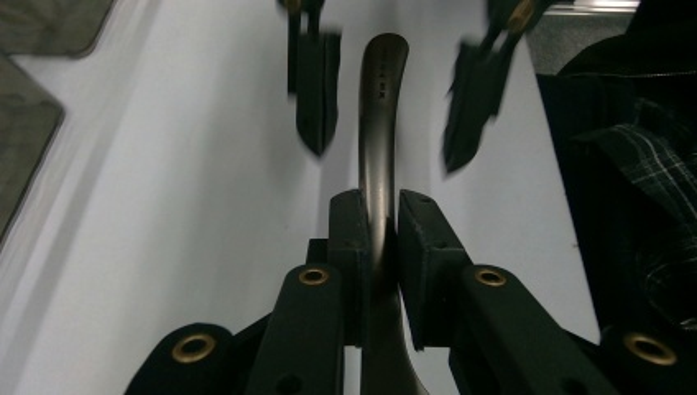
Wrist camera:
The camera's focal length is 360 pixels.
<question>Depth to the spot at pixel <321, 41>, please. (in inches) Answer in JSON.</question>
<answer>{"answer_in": 4.1}</answer>
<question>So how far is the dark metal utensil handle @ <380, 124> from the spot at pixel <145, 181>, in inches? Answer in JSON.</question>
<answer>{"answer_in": 5.0}</answer>
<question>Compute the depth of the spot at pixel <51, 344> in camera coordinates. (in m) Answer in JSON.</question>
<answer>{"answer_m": 0.144}</answer>
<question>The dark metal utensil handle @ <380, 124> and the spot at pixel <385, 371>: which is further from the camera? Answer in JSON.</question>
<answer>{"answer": "dark metal utensil handle @ <380, 124>"}</answer>
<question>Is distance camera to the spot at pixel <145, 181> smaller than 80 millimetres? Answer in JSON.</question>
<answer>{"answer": false}</answer>
